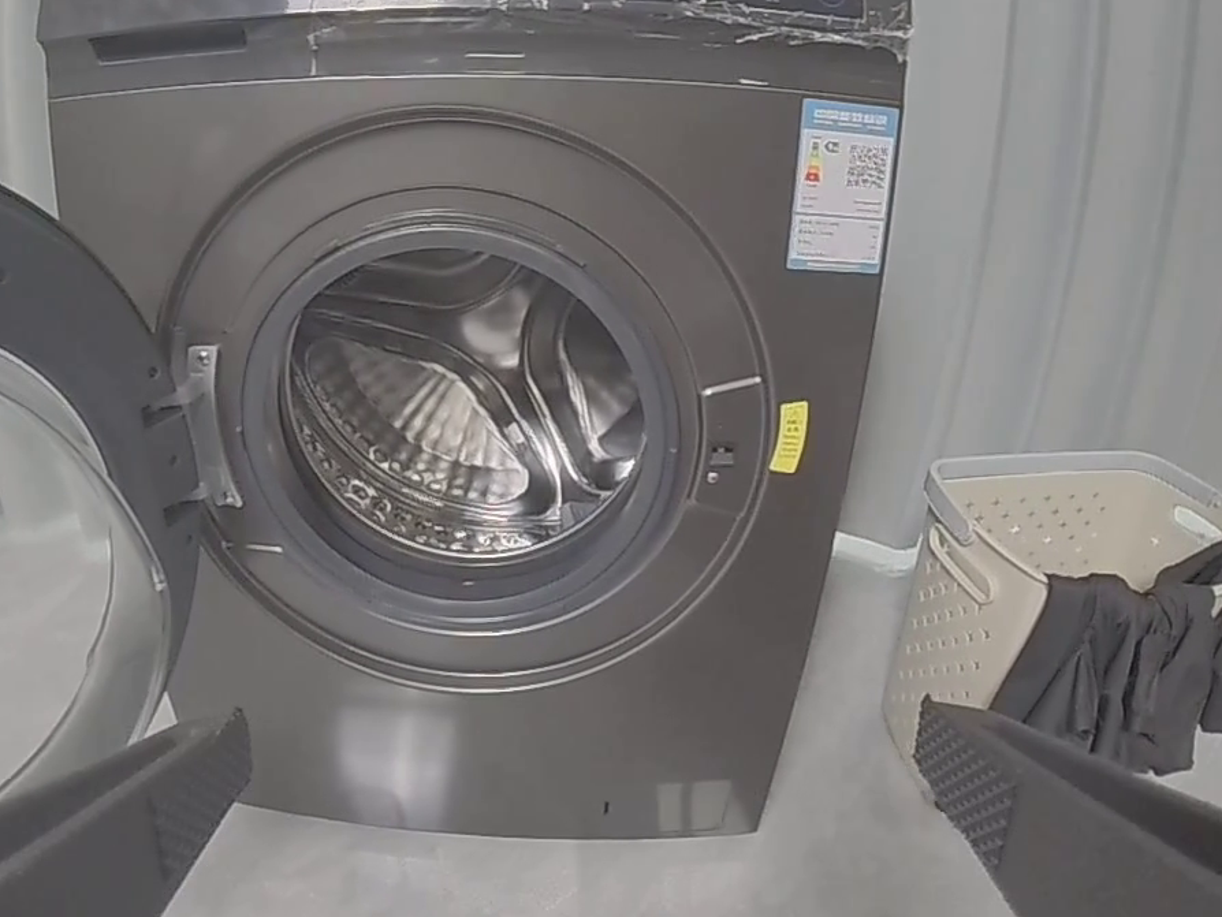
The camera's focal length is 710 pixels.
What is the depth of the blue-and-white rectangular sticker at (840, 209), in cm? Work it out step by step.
True size ≈ 11.0 cm
Edge pixels: (835, 270), (851, 102)
Size in the image = sqrt((851 - 835)^2 + (270 - 102)^2) = 169 px
Distance from the camera = focal length * true size / size in the image = 710 * 11.0 / 169 = 46.2 cm
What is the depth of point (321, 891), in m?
0.581
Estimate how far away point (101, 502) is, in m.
0.356
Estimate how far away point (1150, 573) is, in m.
0.738
